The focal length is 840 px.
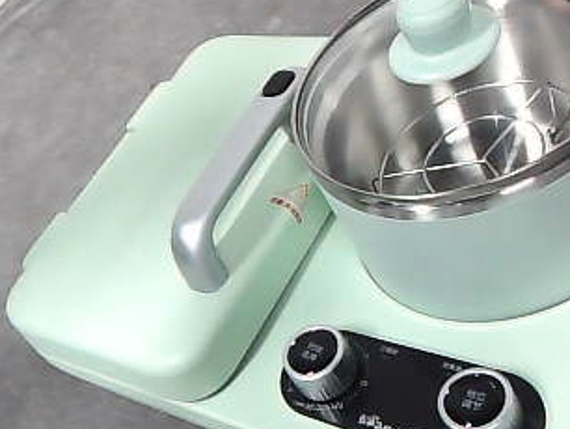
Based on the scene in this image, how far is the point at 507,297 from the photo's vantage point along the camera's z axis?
384mm

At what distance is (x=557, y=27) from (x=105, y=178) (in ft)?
0.959

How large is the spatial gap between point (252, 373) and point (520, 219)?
16.5 centimetres

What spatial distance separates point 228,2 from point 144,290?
429 mm

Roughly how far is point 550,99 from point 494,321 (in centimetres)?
10.6

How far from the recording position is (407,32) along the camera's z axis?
1.196ft

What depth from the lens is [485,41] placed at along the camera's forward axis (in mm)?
363

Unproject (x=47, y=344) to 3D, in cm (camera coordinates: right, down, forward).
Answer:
(-13.9, 7.6, 48.6)

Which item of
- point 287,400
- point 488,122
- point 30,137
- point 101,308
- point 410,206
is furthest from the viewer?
point 30,137

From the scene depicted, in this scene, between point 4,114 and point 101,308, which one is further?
point 4,114

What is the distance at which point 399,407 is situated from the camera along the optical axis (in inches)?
15.24

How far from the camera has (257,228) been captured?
17.90 inches

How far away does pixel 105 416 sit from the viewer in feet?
1.745

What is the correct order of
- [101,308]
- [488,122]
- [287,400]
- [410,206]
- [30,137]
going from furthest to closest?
[30,137] > [101,308] > [287,400] > [488,122] > [410,206]

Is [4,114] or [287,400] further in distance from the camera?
[4,114]

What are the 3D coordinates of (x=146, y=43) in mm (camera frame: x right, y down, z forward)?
(-134, -164, 829)

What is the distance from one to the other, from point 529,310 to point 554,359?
27mm

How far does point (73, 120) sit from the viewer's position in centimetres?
79.0

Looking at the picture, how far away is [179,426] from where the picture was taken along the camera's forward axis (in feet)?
1.646

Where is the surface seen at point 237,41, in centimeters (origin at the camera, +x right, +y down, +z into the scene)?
(-3.3, -11.8, 59.0)

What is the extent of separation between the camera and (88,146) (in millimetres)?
750

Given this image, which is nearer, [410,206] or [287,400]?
[410,206]

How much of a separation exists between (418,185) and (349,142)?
4.0cm
